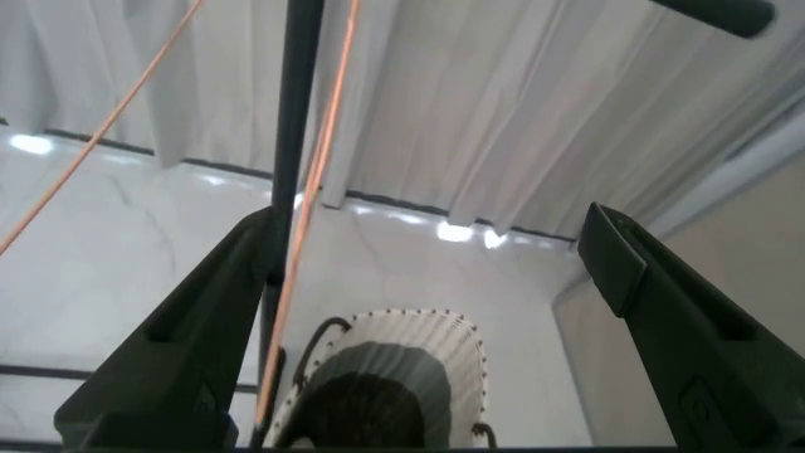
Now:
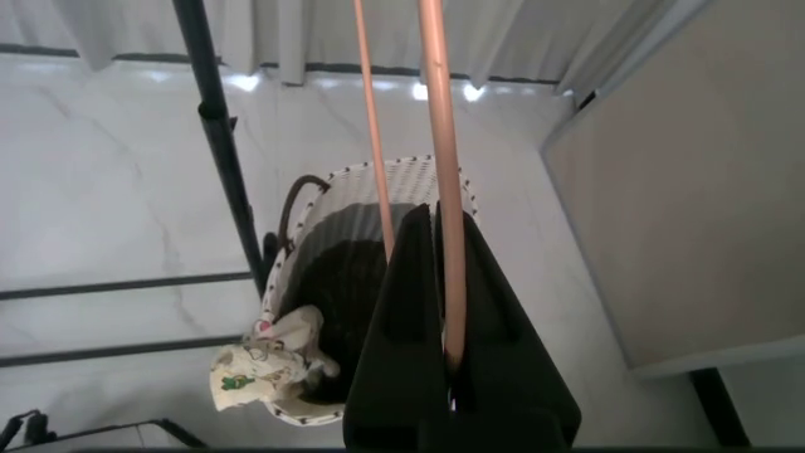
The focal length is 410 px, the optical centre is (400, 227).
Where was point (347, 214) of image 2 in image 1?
[361, 350]
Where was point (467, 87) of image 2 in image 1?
[489, 233]
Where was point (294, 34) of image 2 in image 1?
[343, 169]
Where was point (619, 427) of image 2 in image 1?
out of view
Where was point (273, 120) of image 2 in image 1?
[307, 236]
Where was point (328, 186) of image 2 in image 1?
[350, 327]
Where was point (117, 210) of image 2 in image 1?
[143, 299]
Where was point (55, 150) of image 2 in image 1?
[106, 233]
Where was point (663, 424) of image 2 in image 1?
out of view
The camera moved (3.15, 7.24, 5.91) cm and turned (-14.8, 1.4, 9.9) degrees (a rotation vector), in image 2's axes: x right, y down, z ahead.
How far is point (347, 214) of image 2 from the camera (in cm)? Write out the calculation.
In image 1: (361, 350)
Lens distortion: small
With the camera's turn undone = (361, 350) rotated by (14.8, -1.4, -9.9) degrees = (365, 247)
Shift in y = 247 - 214 = 33 px
Pixels from centre = 247 - 227 = 20 px
Depth = (focal length × move down - pixels from centre × move ahead) / shift = (410 × 7.24 - 20 × 5.91) / 33 = (2968.4 - 118.2) / 33 = 2850.2 / 33 = 86.4 cm
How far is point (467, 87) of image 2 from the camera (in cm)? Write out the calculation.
In image 1: (489, 233)
Lens distortion: small
With the camera's turn undone = (489, 233) rotated by (14.8, -1.4, -9.9) degrees = (472, 111)
Shift in y = 111 - 87 = 24 px
Pixels from centre = 111 - 227 = -116 px
Depth = (focal length × move down - pixels from centre × move ahead) / shift = (410 × 7.24 - (-116) × 5.91) / 24 = (2968.4 - (-685.56)) / 24 = 3653.96 / 24 = 152.2 cm
